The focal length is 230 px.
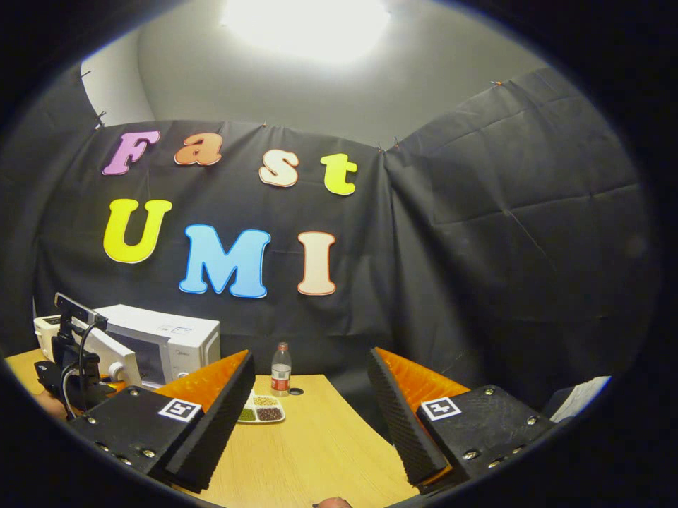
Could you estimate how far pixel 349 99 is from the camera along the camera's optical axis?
62.74 inches

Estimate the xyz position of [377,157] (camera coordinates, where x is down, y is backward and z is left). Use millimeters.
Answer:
(-634, -1204, -239)

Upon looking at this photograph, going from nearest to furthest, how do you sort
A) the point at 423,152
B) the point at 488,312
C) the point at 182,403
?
1. the point at 182,403
2. the point at 488,312
3. the point at 423,152

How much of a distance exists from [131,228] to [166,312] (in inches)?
16.78

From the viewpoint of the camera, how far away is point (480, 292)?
0.643 m

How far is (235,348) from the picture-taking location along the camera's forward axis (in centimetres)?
73.4

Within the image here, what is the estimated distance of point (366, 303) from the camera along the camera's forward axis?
3.125 ft

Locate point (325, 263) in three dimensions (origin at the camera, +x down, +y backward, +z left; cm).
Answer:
(4.6, -94.9, 5.7)

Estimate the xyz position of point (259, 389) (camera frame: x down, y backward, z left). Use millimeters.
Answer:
(505, -585, 245)

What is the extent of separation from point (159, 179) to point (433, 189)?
1186 millimetres

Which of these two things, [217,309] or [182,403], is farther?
[217,309]

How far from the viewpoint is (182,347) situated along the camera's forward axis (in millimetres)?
379

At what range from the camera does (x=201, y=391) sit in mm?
76

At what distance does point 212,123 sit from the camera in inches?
33.96

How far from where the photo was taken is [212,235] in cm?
78.5

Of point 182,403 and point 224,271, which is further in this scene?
point 224,271

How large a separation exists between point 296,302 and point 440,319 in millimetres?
567

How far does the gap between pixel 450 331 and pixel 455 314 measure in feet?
0.239

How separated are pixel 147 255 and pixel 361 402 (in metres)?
1.155

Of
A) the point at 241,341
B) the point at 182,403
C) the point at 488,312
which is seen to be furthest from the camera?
the point at 241,341

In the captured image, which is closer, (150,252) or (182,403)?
(182,403)

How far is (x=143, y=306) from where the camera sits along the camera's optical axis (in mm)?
607
